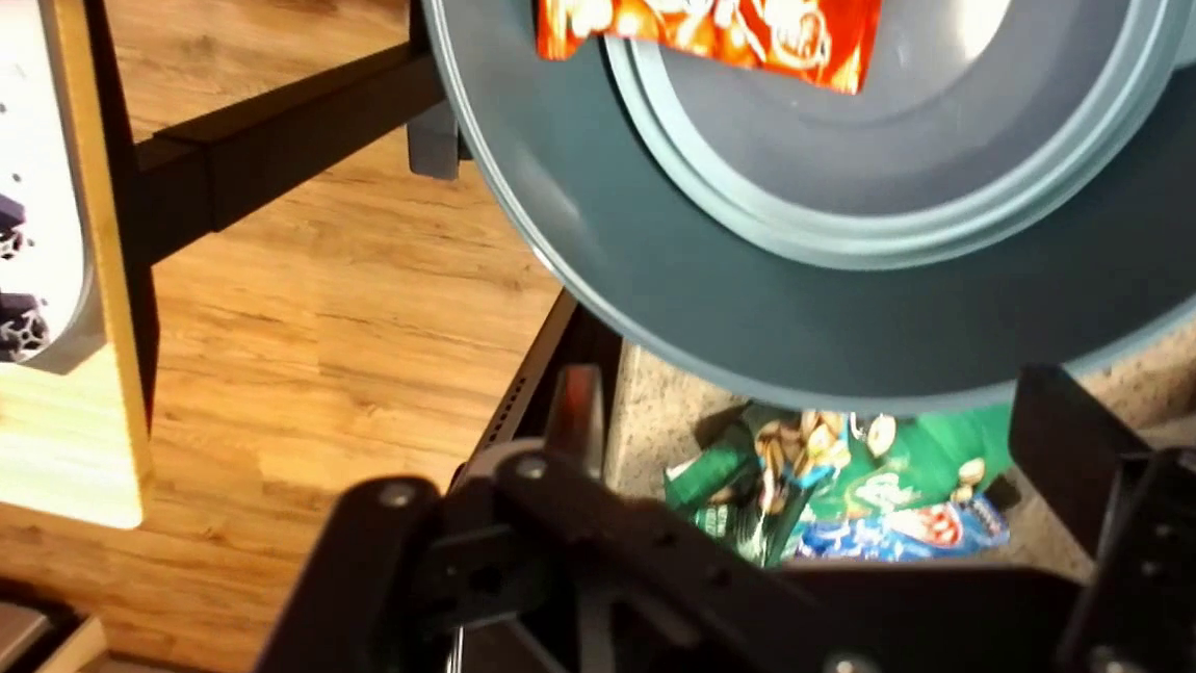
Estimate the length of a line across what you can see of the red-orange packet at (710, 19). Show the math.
Actual size ≈ 13.1 cm
Opposite edges: (538, 19), (877, 19)
Size in pixels = 877 - 538 = 339 px
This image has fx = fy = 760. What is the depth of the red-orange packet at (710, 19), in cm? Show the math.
Distance = focal length * actual size / size in pixels = 760 * 13.1 / 339 = 29.4 cm
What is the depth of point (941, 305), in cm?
30.2
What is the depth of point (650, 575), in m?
0.085
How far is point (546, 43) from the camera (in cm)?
28.6
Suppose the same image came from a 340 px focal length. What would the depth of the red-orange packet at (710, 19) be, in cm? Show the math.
Distance = focal length * actual size / size in pixels = 340 * 13.1 / 339 = 13.1 cm
